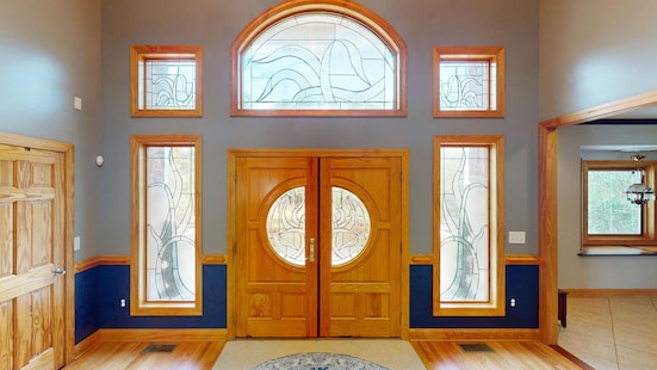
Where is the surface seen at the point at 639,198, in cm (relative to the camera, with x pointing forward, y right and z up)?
(593, 526, -23)

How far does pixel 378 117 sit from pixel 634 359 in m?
3.52

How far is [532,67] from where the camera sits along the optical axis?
3885mm

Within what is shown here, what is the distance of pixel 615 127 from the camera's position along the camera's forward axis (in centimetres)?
537

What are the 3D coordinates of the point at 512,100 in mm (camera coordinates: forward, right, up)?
(3865, 2052, 942)

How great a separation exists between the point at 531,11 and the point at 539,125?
4.24ft

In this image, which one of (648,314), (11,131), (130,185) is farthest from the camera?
(648,314)

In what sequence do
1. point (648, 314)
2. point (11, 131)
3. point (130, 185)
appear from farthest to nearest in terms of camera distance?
point (648, 314)
point (130, 185)
point (11, 131)

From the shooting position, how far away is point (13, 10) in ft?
8.30

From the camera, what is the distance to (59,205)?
3.01 m

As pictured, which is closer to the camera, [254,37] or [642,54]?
[642,54]

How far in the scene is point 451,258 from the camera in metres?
3.88

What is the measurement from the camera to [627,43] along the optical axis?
2.79 m

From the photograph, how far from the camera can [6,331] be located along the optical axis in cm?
250

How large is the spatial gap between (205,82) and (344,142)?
1.67m

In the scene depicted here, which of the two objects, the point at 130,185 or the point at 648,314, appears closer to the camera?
the point at 130,185

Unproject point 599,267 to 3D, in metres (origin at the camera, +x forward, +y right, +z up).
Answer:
(5.47, 4.25, -1.31)

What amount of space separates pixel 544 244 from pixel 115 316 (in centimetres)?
480

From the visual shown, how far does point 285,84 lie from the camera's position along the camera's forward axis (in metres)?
3.79

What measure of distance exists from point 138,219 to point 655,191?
806 centimetres

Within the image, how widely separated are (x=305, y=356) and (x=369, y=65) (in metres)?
3.19

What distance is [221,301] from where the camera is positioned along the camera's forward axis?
3633mm
